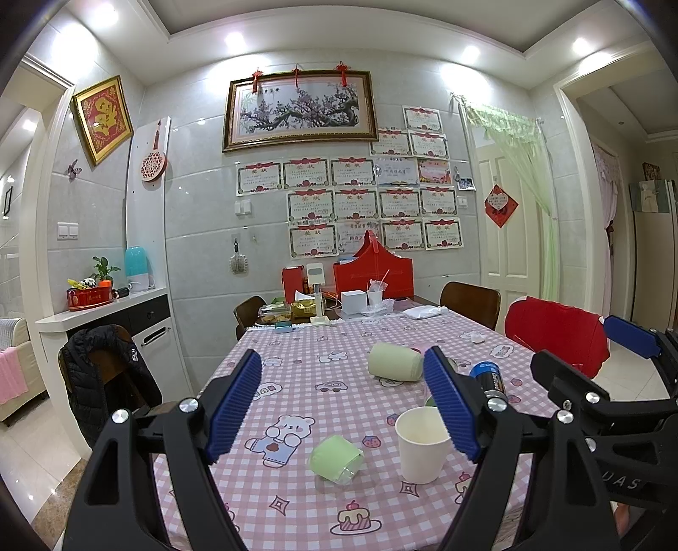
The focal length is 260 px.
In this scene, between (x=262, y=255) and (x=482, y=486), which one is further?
(x=262, y=255)

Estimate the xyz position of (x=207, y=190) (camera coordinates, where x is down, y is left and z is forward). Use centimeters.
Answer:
(-57.0, 82.0, 138.5)

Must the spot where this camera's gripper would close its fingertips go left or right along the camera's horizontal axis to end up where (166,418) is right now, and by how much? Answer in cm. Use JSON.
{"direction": "left", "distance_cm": 5.7}

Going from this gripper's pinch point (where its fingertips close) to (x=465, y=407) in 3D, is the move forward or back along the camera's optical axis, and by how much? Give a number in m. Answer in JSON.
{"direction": "back", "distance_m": 0.060}

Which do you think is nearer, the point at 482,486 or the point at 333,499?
the point at 482,486

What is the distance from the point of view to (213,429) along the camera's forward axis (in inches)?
2.67

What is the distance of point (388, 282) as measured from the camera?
134.7 cm

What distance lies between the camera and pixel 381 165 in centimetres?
147.9

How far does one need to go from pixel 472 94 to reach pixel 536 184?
90.3 cm

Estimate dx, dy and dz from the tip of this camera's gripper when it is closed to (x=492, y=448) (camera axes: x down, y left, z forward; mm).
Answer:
(10, -41, -79)

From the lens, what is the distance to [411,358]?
49.8 cm

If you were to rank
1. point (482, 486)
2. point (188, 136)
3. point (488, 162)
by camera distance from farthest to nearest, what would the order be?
1. point (488, 162)
2. point (188, 136)
3. point (482, 486)

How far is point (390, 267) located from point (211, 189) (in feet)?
3.804

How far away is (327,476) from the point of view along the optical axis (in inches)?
9.94

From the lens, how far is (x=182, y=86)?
1.245m

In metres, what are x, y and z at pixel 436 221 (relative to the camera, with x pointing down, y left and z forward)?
(-0.397, -0.607, 1.557)

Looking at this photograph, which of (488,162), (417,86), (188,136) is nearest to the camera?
(188,136)

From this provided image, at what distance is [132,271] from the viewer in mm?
1211

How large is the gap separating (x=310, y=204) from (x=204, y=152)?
2.612ft

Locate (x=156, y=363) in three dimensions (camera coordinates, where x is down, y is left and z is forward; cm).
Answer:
(45.1, 104.3, 116.0)

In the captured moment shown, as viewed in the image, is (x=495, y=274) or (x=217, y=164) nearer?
(x=217, y=164)

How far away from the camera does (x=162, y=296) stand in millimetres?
1342

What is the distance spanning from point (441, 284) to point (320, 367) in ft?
4.011

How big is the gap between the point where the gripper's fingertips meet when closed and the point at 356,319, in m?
0.903

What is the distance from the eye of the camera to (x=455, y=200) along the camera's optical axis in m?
1.556

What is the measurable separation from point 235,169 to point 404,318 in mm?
1277

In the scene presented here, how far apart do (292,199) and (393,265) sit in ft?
2.257
